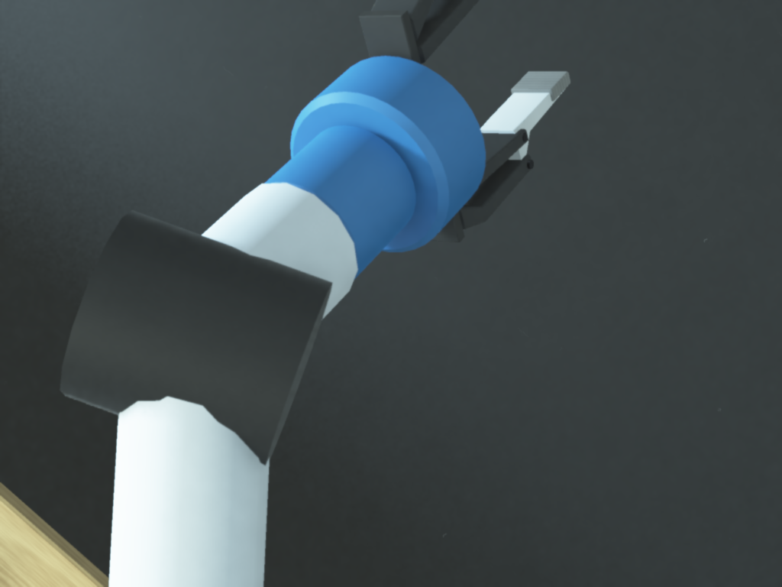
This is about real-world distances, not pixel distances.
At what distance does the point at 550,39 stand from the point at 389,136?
96.5 centimetres

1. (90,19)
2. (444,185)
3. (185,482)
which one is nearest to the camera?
(185,482)

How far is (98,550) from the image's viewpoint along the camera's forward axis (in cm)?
161.8

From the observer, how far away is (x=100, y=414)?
1617mm

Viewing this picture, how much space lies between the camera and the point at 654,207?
1.62 meters

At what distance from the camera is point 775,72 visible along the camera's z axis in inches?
63.58

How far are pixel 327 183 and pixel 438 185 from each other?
0.06 m

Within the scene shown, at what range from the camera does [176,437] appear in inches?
23.00

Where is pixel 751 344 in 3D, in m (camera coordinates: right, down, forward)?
(0.357, 0.050, 1.616)

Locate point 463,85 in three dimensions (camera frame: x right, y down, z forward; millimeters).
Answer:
(72, -205, 1615)

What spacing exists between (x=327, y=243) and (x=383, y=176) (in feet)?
0.16

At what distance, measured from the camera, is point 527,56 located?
5.298ft

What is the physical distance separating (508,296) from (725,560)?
338 mm

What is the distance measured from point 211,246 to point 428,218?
4.87 inches

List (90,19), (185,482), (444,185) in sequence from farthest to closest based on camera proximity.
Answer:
(90,19) → (444,185) → (185,482)

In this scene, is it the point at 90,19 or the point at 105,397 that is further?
the point at 90,19

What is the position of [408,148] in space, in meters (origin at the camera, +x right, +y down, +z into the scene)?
(0.007, -0.060, 0.680)

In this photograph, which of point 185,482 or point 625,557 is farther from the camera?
point 625,557

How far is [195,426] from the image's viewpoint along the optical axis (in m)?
0.58

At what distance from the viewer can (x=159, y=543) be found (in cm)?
58.0

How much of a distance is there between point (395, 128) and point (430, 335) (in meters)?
0.95

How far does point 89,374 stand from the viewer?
0.59 metres
